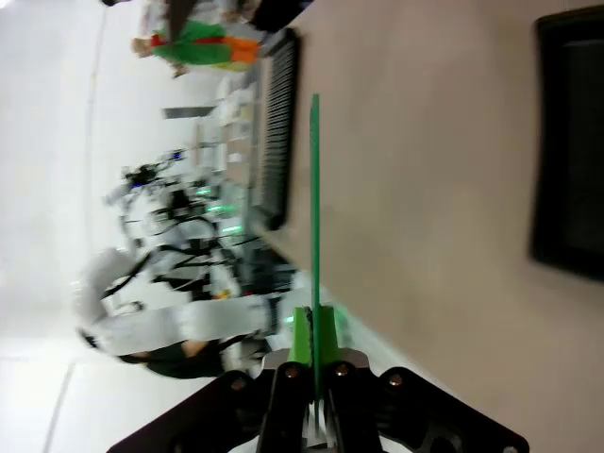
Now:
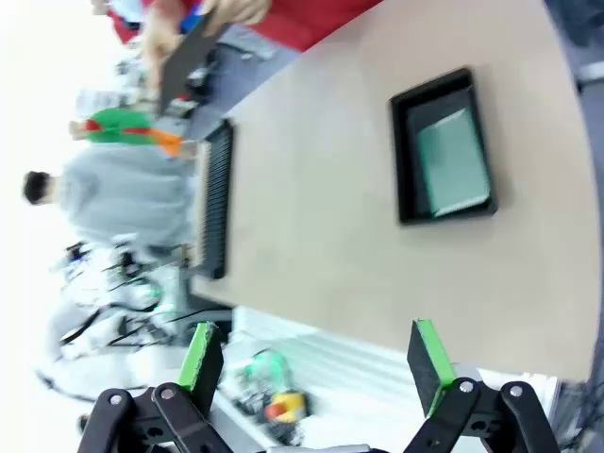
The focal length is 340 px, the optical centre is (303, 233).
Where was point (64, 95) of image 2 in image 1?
[128, 13]
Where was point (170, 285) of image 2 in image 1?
[239, 205]
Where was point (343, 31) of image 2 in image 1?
out of view
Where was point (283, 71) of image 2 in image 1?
out of view
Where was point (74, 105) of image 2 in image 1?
[138, 21]
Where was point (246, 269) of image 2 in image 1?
[309, 225]
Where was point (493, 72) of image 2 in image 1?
out of view
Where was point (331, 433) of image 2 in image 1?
hidden
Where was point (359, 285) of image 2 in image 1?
[450, 308]
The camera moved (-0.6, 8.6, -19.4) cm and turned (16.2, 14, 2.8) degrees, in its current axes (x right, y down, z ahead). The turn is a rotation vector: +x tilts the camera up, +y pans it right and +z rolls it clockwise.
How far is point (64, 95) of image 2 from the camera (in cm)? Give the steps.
Same point in image 1: (128, 13)
Lens distortion: too large to triangulate
Depth by eye ~ 410.9 cm
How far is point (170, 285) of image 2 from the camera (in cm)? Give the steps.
Same point in image 1: (239, 205)
Lens distortion: too large to triangulate
Depth by eye ~ 206.1 cm
